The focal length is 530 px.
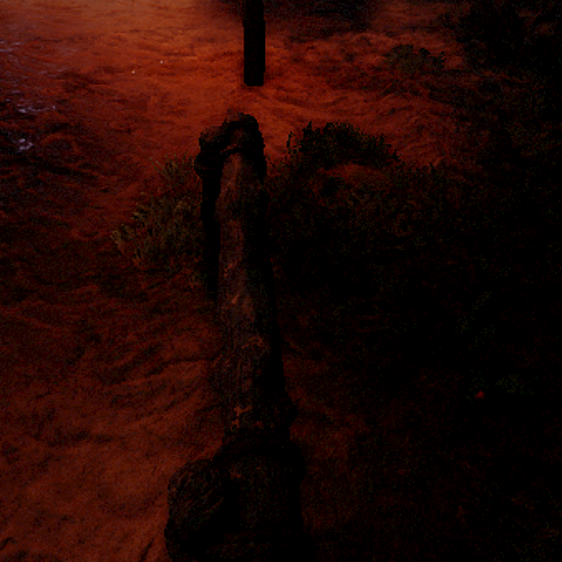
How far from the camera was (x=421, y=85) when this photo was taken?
489 centimetres

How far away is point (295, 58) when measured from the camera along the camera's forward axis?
5.33 m

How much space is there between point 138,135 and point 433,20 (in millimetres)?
4408

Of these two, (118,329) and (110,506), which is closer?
(110,506)

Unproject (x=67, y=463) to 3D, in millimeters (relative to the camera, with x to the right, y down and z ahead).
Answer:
(-831, 699, 2059)

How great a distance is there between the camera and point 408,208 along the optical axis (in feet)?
11.3

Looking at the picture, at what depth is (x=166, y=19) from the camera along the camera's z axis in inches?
241

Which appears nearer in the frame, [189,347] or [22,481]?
[22,481]

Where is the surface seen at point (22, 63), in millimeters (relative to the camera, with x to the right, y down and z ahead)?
(-2510, -2116, 4940)

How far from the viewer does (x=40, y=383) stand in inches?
91.1

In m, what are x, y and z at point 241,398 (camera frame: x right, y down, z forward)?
(-0.10, 0.27, 1.26)

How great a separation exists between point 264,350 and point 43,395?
1.38 metres

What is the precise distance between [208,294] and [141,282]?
372 mm

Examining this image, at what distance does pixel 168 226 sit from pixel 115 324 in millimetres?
711

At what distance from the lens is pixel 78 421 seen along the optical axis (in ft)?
7.16

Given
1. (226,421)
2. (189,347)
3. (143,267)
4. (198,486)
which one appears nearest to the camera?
(198,486)

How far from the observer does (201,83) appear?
4780 mm

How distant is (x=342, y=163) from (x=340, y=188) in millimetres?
469

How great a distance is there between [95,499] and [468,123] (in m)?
3.88

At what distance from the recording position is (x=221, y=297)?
157 cm

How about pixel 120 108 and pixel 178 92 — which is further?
pixel 178 92

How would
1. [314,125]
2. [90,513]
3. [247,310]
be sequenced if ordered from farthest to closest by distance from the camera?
[314,125] > [90,513] > [247,310]

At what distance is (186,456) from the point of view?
2.11m
